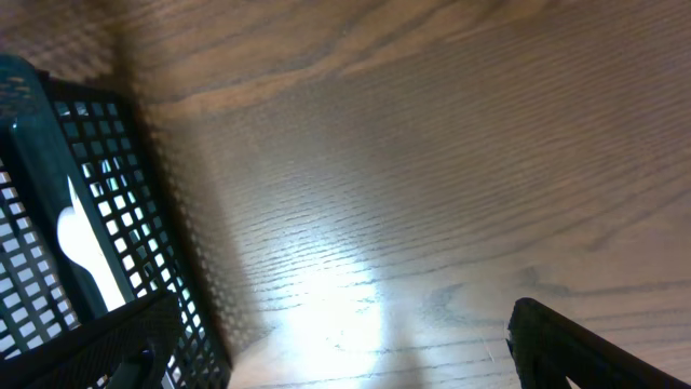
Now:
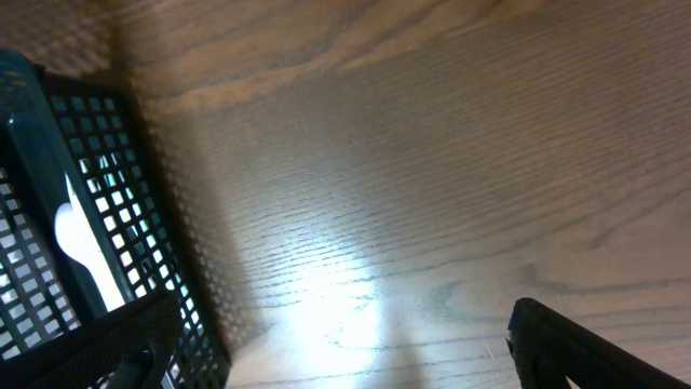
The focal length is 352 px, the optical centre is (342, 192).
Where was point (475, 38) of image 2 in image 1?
[475, 42]
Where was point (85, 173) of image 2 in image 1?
[88, 177]
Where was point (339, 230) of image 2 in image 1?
[340, 233]
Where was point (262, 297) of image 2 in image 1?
[264, 300]
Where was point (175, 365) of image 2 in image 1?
[177, 369]
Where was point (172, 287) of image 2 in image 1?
[173, 290]
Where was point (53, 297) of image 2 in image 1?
[55, 301]
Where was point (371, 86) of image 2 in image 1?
[372, 91]
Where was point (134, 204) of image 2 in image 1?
[136, 208]
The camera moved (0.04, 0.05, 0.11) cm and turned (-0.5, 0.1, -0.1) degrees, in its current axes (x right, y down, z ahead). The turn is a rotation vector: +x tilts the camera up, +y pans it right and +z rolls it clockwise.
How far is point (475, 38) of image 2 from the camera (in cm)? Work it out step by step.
Same point in image 1: (475, 42)
Lens distortion: small
Without the rotation = (475, 42) rotated by (0.5, -0.1, 0.1) degrees = (475, 39)
Shift in y = 39 − 38 = 1 px, too small to triangulate
Depth by eye ≈ 23.5 cm
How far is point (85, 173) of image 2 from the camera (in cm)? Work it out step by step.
Same point in image 1: (88, 177)
Lens distortion: small
Without the rotation = (88, 177) rotated by (0.5, -0.1, 0.1) degrees = (87, 173)
Shift in x = 87 − 85 = 2 px, too small to triangulate
Depth by eye ≈ 19.7 cm
